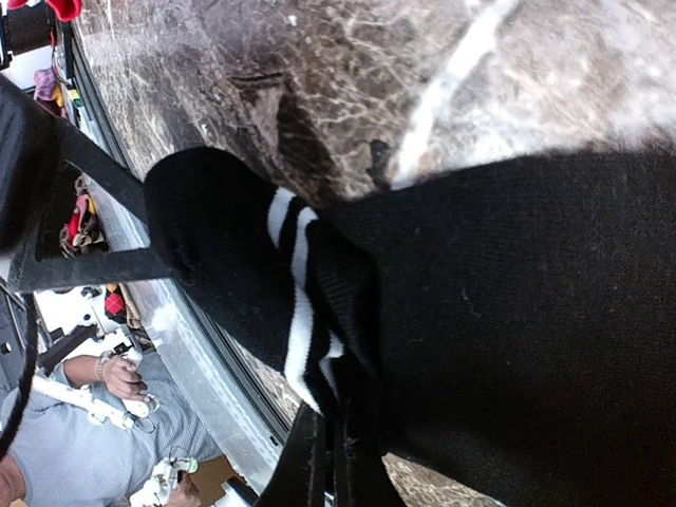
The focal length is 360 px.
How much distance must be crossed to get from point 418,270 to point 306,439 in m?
0.042

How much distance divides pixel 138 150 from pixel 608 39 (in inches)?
7.98

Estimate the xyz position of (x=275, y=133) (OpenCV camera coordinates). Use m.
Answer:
(-0.012, -0.027, 0.079)

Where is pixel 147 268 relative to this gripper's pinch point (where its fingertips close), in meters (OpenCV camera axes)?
(-0.056, -0.047, 0.008)

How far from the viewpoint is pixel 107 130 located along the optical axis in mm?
226

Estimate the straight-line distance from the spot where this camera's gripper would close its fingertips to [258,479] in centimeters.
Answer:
38.7

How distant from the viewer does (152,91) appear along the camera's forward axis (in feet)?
0.418

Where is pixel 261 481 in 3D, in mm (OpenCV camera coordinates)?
(-80, 275, 372)

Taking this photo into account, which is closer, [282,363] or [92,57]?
[282,363]

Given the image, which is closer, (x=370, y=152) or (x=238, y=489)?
(x=370, y=152)

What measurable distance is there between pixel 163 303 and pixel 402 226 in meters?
0.268

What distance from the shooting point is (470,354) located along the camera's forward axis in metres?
0.058

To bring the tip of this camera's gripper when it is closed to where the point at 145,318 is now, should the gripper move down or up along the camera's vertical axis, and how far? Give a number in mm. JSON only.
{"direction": "down", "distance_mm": 47}

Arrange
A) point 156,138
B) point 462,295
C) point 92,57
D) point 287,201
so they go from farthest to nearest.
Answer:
point 92,57 > point 156,138 > point 287,201 > point 462,295

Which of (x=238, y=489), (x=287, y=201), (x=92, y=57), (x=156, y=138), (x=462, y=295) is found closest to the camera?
(x=462, y=295)

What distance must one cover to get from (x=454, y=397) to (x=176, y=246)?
0.206ft

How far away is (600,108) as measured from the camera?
31 millimetres

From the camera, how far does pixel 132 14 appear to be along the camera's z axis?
4.62 inches

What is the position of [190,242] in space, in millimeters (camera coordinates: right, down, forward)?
(-27, -2, 68)

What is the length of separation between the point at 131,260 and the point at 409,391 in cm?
8.8

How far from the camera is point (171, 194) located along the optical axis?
6.6 cm

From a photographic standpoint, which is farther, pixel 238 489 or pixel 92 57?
pixel 238 489

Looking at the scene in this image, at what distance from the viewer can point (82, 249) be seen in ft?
1.696

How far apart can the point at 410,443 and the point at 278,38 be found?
0.096 metres

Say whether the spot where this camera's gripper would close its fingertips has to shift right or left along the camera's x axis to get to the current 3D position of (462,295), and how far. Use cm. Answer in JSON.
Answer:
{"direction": "right", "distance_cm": 2.1}

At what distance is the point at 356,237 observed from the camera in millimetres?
70

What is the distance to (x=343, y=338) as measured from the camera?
7.2 cm
